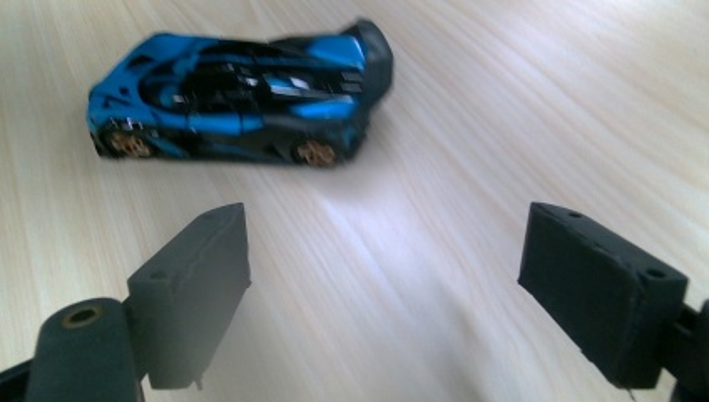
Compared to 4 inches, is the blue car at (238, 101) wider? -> No.
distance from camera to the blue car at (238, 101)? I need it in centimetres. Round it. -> 16 centimetres.
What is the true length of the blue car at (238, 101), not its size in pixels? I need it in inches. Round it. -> 5 inches.
